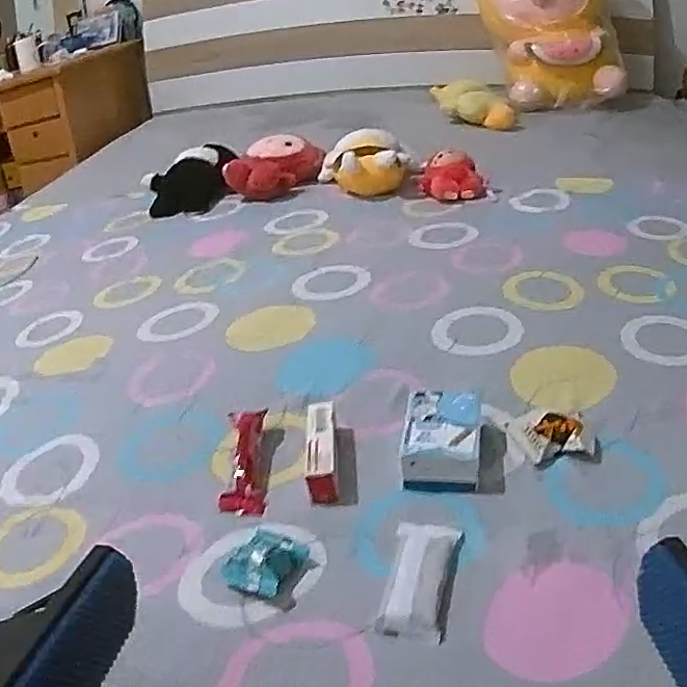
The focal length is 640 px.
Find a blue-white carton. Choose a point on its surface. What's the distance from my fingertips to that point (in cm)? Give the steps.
Where the fingertips would meet: at (397, 551), depth ≈ 12.9 cm
Blue-white carton: at (442, 441), depth ≈ 51.9 cm
Ahead = object depth - fingertip depth = 51.9 - 12.9 = 39.0 cm
Right of the fingertips ≈ 3.9 cm
Down from the fingertips ≈ 1.8 cm
Total distance = √(ahead² + right² + down²) = √(39.0² + 3.9² + 1.8²) = 39.2 cm
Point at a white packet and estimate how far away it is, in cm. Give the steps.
Pixel: (419, 581)
Opposite edges: (388, 576), (453, 587)
Size in pixels = √((453 - 388)² + (587 - 576)²) = 66 px
Real size ≈ 4.7 cm
Distance from the camera = focal length · real size / size in pixels = 640 · 4.7 / 66 = 45.6 cm
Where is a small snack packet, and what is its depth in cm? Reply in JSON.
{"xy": [556, 432], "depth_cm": 54.9}
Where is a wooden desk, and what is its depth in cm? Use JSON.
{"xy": [8, 134], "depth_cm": 182.1}
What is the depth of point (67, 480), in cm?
56.2
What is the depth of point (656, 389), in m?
0.611
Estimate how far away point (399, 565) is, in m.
0.445
